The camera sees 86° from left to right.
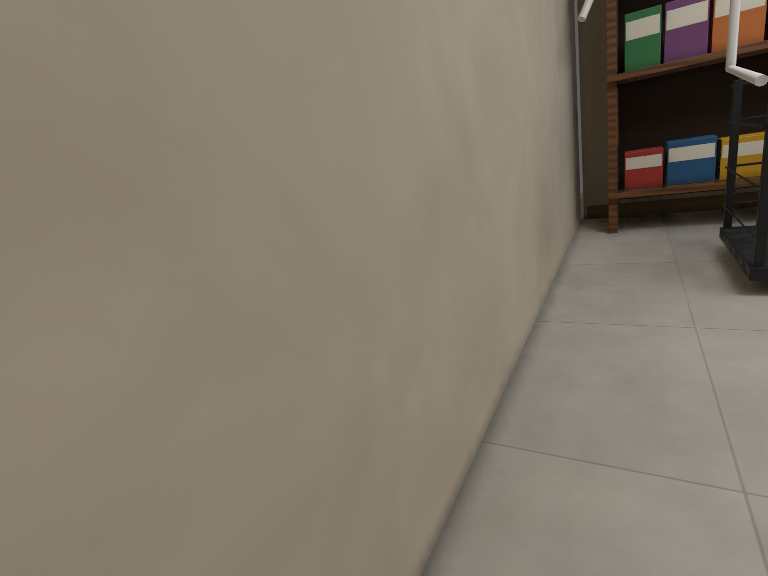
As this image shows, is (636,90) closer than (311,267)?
No

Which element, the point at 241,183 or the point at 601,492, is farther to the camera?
the point at 601,492

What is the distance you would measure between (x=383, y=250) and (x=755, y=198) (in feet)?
8.331

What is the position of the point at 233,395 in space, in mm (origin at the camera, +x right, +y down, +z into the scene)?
(-116, 83, 320)

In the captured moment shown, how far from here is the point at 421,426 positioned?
0.610 meters

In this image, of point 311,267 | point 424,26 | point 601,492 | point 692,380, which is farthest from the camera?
point 692,380

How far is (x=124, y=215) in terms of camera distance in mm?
251

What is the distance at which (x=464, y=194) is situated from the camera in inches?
30.17

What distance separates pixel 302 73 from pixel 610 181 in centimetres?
210.2

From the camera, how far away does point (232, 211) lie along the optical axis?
31.9 cm

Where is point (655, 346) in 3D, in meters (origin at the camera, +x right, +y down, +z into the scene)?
(0.707, 0.152, 1.078)

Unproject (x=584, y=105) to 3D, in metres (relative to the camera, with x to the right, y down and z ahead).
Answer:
(1.137, -1.035, 2.350)

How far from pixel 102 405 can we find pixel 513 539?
628mm

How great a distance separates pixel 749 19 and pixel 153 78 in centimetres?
235.6

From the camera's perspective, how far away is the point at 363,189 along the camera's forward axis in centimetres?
47.5

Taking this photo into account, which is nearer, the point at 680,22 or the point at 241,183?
the point at 241,183

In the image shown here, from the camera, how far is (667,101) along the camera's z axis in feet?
6.862

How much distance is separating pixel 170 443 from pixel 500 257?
839mm

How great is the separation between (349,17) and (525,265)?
920 millimetres

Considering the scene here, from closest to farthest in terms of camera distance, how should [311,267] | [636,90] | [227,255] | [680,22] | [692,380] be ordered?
[227,255] < [311,267] < [692,380] < [680,22] < [636,90]

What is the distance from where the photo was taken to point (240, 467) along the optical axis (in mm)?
326

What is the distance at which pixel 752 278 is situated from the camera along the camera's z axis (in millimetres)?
1226

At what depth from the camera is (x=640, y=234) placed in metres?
2.046
